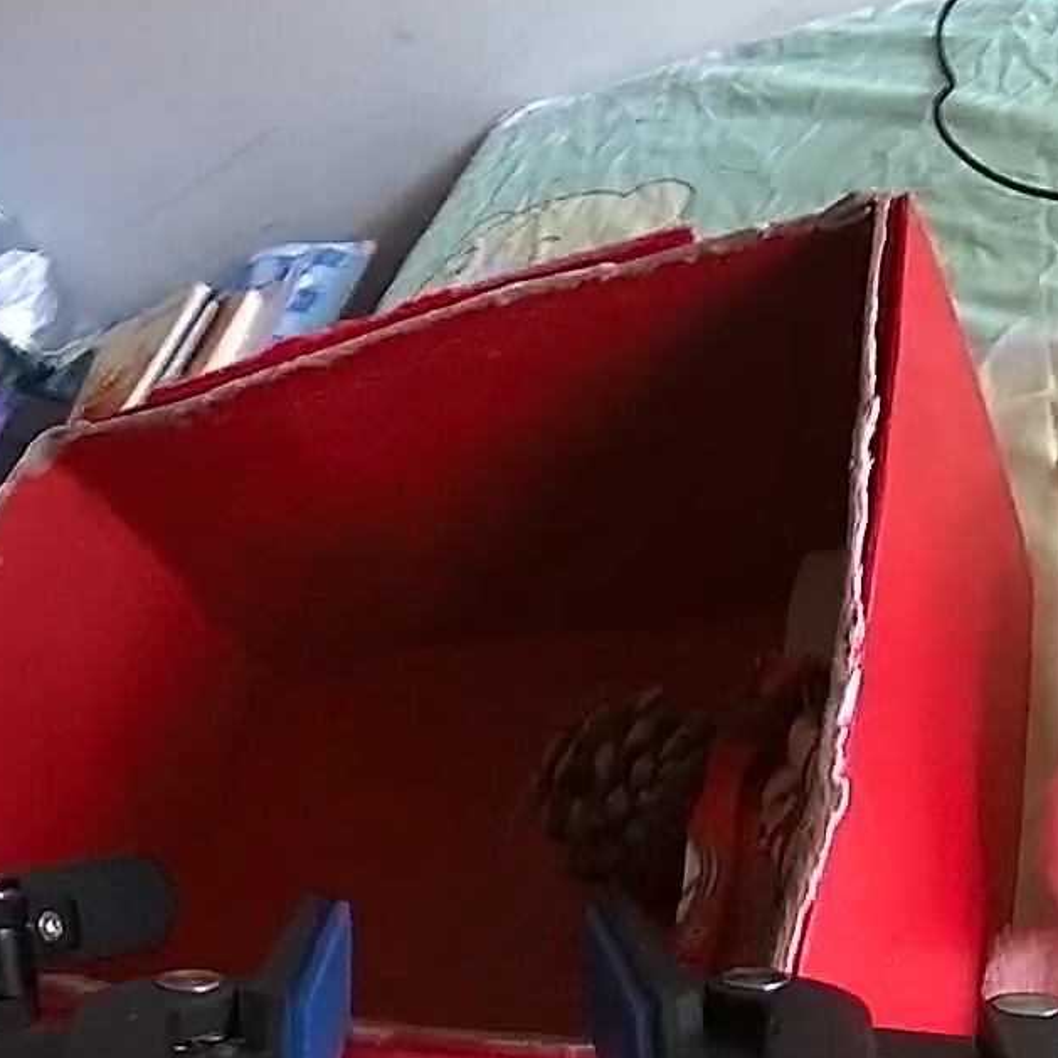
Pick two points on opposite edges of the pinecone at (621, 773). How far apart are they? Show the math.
Physical size ≈ 4.6 cm
Opposite edges: (595, 883), (641, 693)
Size in the image = sqrt((641 - 595)^2 + (883 - 693)^2) = 195 px
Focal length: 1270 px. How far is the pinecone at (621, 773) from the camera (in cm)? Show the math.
Depth = focal length * physical size / size in the image = 1270 * 4.6 / 195 = 30.0 cm
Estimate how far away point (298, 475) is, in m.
0.385
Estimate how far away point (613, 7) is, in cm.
65.7
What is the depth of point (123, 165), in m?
0.868
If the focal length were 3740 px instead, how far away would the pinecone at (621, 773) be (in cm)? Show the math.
Depth = focal length * physical size / size in the image = 3740 * 4.6 / 195 = 88.2 cm
